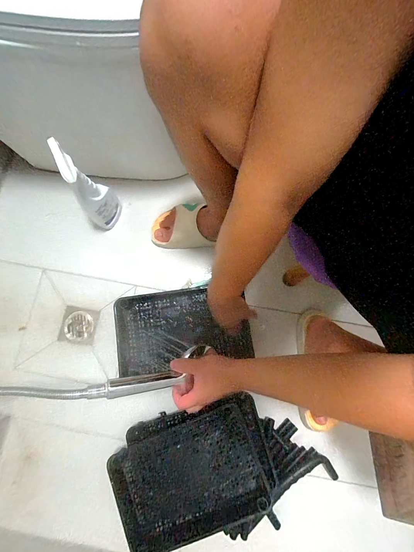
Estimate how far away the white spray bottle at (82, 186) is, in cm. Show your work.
Edges: (50, 137), (114, 226)
Real size: about 27.5 cm
Size in pixels = sqrt((114 - 50)^2 + (226 - 137)^2) = 110 px
Focal length: about 240 px
Depth = focal length * real size / size in pixels = 240 * 27.5 / 110 = 60.0 cm
